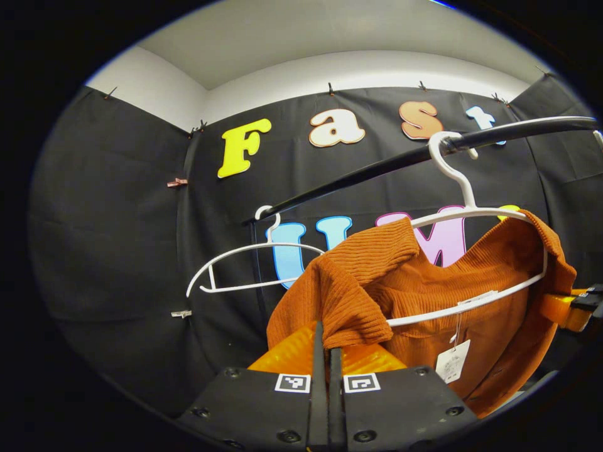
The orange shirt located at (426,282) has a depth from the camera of 16.8 cm.
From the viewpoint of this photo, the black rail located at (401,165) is 19.3 cm away.
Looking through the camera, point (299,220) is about 73.2 cm away.
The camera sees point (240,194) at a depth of 81.8 cm.
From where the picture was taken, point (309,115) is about 78.5 cm away.
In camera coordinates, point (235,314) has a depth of 77.1 cm.
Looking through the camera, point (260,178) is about 80.0 cm away.
